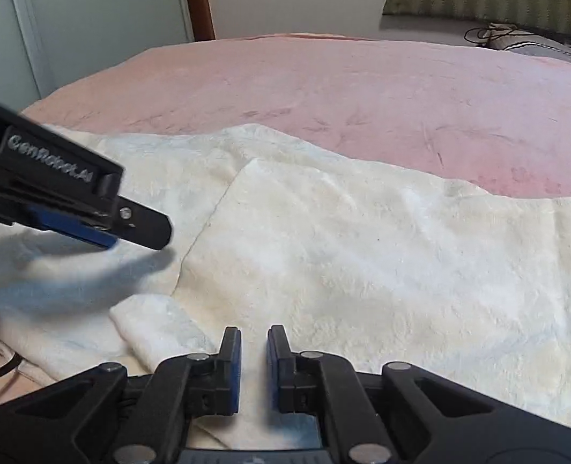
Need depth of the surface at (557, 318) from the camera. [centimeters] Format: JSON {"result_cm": 13.6}
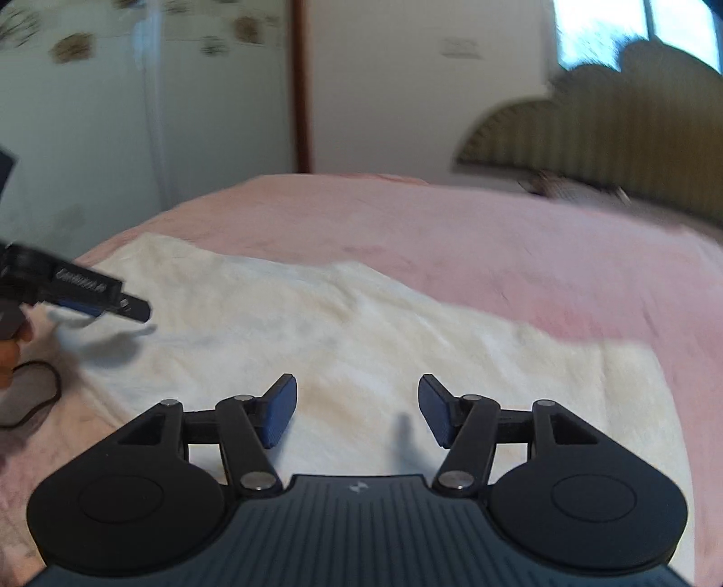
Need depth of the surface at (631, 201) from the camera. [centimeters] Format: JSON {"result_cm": 99.5}
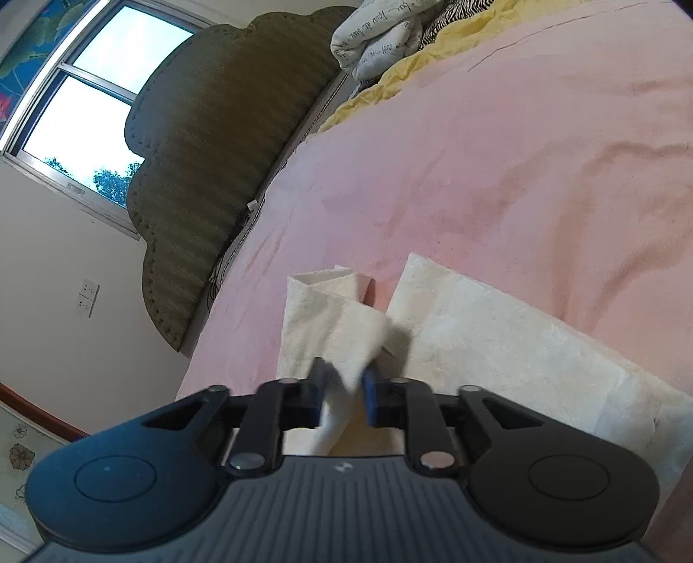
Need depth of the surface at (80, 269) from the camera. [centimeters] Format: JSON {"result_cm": 113.0}
